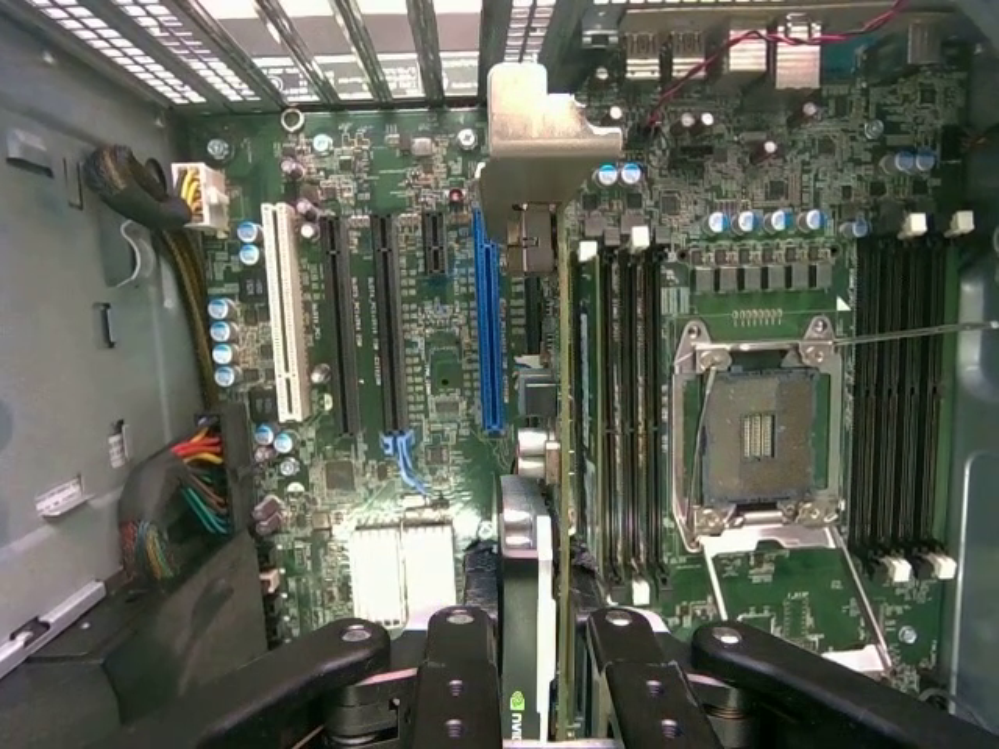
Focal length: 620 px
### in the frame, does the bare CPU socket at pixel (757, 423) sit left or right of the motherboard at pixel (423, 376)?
right

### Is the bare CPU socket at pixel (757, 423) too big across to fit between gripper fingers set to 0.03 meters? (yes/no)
Yes

